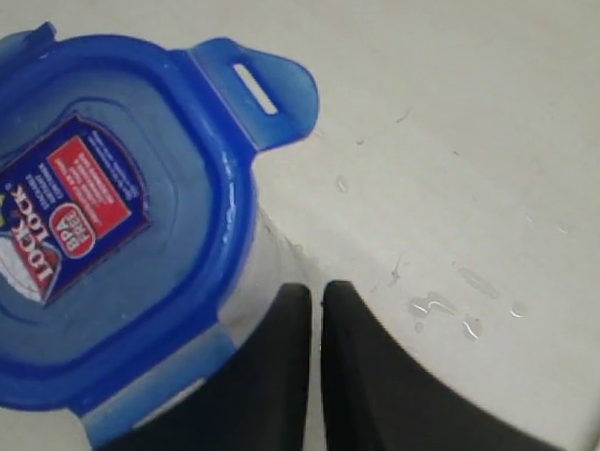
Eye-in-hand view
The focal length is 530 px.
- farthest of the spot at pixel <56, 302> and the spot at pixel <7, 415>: The spot at pixel <7, 415>.
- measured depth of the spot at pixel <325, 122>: 0.308 m.
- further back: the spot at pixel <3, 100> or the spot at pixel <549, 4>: The spot at pixel <549, 4>.
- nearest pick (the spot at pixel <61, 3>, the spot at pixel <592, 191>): The spot at pixel <592, 191>.
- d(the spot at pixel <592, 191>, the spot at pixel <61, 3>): 0.347 m.
